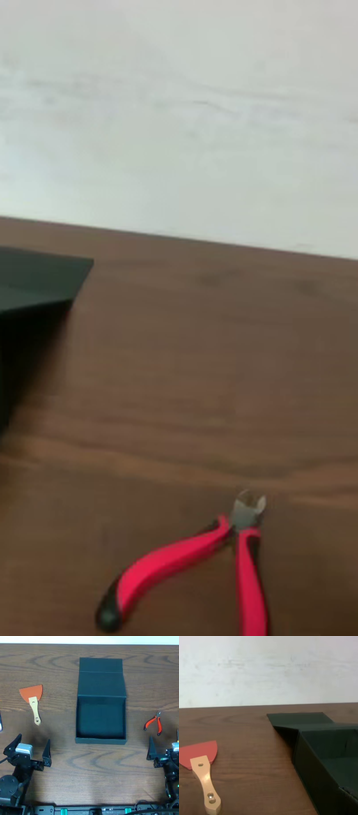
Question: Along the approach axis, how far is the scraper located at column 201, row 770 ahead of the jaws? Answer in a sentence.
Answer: Along the gripper's pointing direction, the scraper located at column 201, row 770 lies ahead of the fingertips by 18.7 cm.

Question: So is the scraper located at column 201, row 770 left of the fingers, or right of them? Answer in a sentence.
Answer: Relative to my fingers, the scraper located at column 201, row 770 is on my left.

